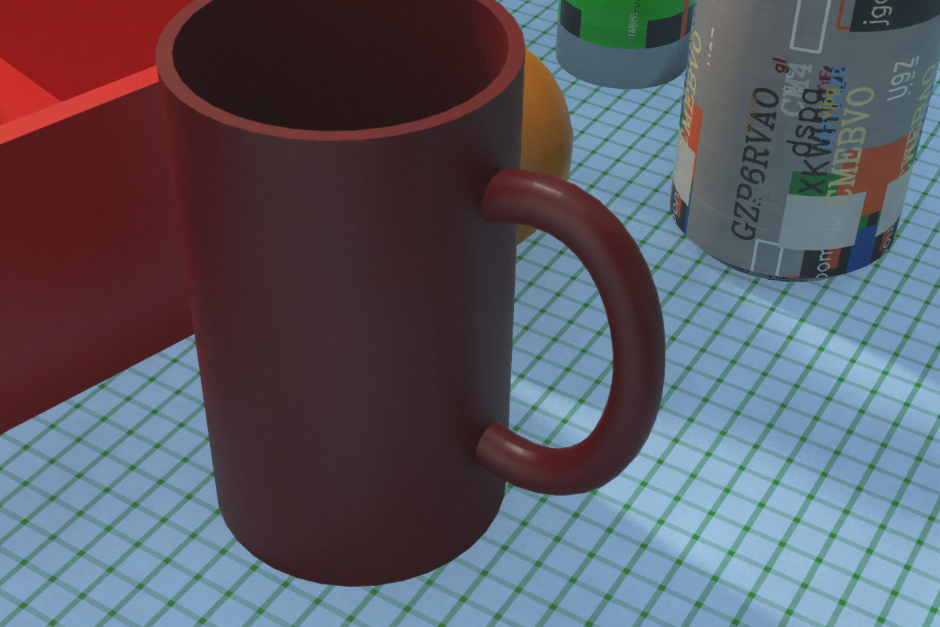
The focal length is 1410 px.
depth margin the spot at (504,1) over the spot at (227,123) - 28cm
viewer distance to the spot at (600,132) - 45cm
range to the spot at (2,262) - 31cm
the mug at pixel (377,277) distance from the spot at (2,262) - 11cm
